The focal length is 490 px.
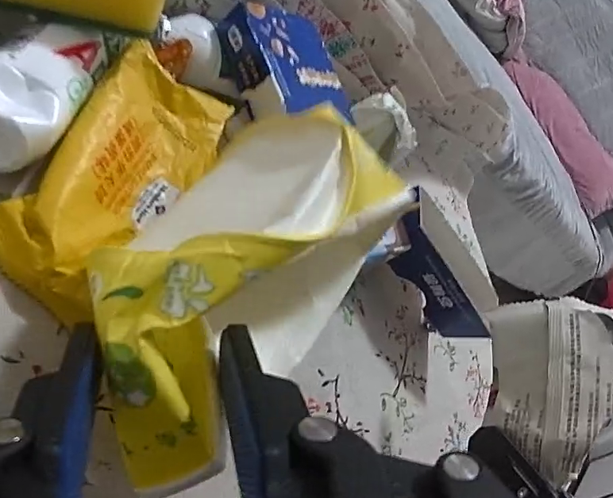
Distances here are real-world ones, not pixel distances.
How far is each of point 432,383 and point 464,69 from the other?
245 mm

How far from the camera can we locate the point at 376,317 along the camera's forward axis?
0.940 ft

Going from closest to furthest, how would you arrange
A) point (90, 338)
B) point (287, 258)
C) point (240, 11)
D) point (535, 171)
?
point (90, 338)
point (287, 258)
point (240, 11)
point (535, 171)

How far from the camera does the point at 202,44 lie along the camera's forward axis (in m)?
0.224

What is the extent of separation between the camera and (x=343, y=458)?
0.250 ft

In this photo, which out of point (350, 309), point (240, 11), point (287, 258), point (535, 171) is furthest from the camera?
point (535, 171)

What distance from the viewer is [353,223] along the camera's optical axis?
147 mm

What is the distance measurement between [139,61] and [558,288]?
149.7 cm

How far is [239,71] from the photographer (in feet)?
0.763

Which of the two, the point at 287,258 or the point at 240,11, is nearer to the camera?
the point at 287,258

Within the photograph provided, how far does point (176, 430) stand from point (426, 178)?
16.02 inches

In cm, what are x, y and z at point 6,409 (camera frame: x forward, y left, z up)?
(11.4, 8.1, -4.8)

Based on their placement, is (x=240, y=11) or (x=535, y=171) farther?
(x=535, y=171)

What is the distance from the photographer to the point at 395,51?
354 mm

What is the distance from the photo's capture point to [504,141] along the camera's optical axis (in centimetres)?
54.6

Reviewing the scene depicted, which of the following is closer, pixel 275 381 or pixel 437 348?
pixel 275 381

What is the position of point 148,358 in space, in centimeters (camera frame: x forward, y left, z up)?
(10.5, 3.5, -2.5)

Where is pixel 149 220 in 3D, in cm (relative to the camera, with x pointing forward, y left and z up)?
(17.2, 5.7, 1.1)

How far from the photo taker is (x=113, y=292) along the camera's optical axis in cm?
11.0

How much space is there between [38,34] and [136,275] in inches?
3.97

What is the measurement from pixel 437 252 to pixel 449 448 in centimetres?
13.5

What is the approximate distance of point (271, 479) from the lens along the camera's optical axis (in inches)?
2.94

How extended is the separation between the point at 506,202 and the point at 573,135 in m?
1.158
